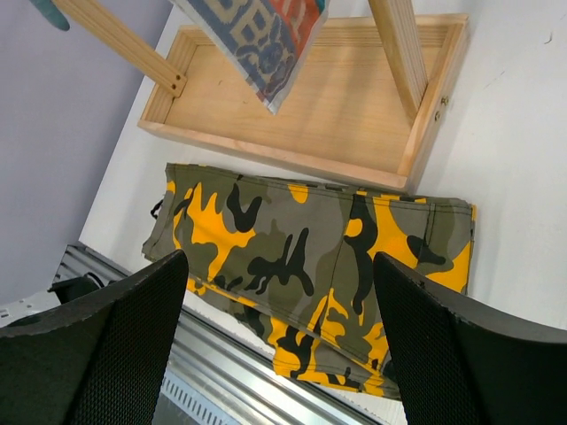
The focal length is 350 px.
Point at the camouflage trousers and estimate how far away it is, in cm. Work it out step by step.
Position in the image: (280, 250)
Edge pixels: (290, 377), (316, 183)
Size in the image = √((316 − 290)² + (377 − 183)²) = 196 px
True size ≈ 26.1 cm
Distance = focal length × true size / size in the image = 350 × 26.1 / 196 = 46.6 cm
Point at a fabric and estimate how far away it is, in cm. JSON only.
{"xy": [264, 35], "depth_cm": 32.3}
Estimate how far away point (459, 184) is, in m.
0.426
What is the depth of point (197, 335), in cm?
57.1
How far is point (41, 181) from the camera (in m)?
0.755
